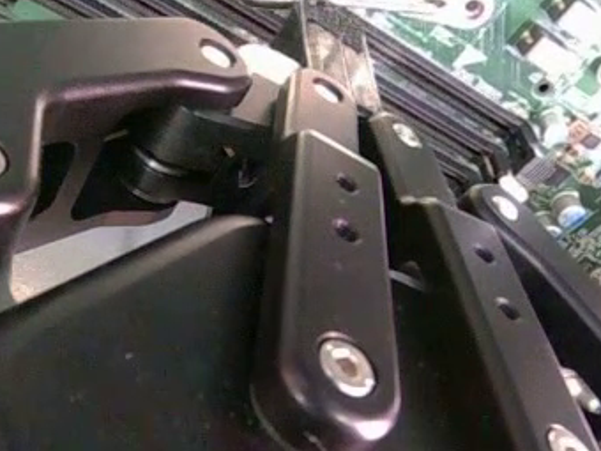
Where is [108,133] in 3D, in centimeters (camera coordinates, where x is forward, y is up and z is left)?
(9.7, 1.3, 2.6)

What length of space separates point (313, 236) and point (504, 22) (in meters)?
0.129

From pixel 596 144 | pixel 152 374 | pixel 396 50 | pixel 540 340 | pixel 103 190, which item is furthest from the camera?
pixel 596 144

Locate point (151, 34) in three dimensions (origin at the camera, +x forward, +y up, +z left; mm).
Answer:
(103, 27, 22)

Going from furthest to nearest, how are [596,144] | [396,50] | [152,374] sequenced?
[596,144], [396,50], [152,374]

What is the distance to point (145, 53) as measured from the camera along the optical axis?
0.099m

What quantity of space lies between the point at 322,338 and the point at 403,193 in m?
0.045

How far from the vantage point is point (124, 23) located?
102 millimetres

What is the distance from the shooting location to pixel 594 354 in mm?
98

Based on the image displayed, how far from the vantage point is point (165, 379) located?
0.060 meters

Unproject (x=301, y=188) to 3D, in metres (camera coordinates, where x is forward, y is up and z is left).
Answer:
(0.086, 0.004, 0.000)

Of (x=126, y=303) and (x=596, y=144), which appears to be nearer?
(x=126, y=303)

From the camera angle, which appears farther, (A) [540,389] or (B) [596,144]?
(B) [596,144]

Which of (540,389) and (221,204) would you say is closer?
(540,389)

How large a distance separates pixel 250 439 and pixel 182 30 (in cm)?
7.1

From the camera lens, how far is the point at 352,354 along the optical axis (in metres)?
0.067

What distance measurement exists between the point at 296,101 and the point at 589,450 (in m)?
0.063

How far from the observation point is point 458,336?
3.20 inches

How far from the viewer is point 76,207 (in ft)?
0.336

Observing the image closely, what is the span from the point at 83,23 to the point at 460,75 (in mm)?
123

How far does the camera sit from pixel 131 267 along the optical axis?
70 mm

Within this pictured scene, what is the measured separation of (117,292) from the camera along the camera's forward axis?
0.215ft

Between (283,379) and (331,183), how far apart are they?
36mm
